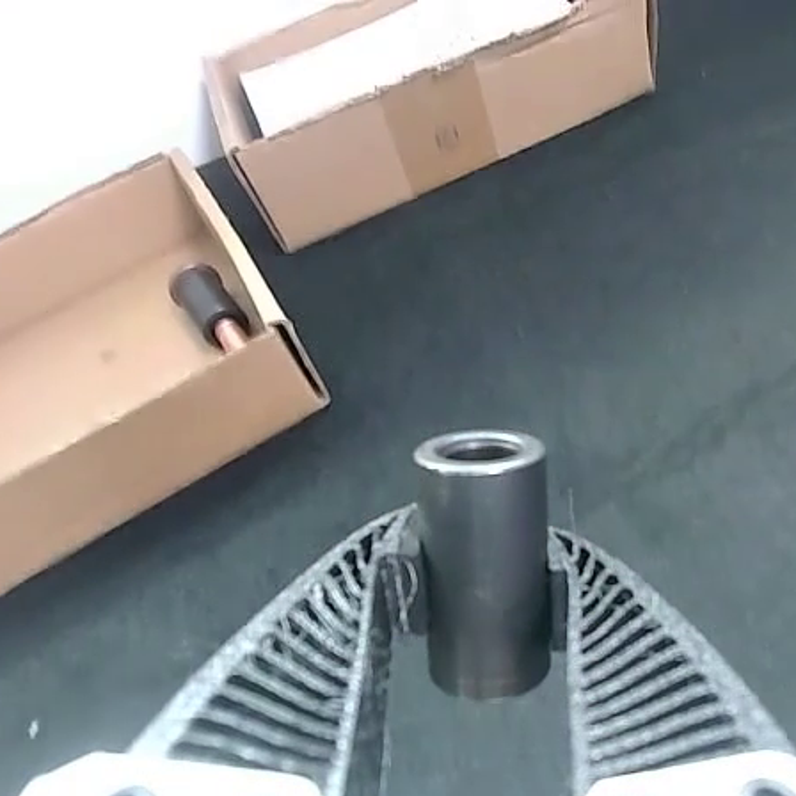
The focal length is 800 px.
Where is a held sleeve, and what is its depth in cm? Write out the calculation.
Location: (482, 589)
Endpoints: (477, 431), (499, 697)
Span in pixels = √((499 − 477)² + (697 − 431)²) = 267 px
Physical span ≈ 4.1 cm
Distance from the camera = focal length × physical span / span in pixels = 800 × 4.1 / 267 = 12.3 cm
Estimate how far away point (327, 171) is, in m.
0.339
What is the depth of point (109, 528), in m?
0.276
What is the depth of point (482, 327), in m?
0.308
